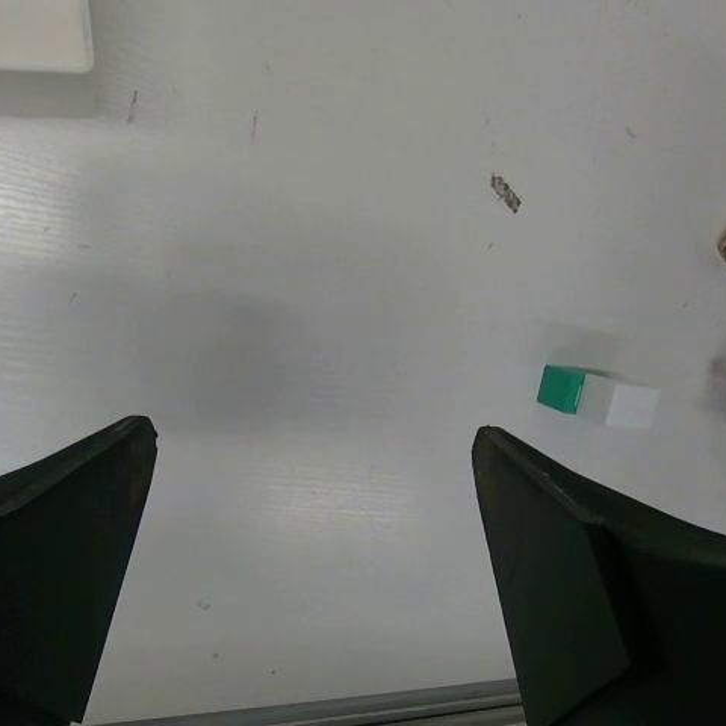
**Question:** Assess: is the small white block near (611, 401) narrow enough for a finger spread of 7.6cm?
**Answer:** Yes

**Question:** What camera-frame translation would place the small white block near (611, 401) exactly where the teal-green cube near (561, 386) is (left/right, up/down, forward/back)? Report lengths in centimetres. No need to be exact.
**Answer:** Left by 2cm, up by 1cm and forward by 3cm

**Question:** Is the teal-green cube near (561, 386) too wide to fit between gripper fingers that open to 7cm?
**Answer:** No

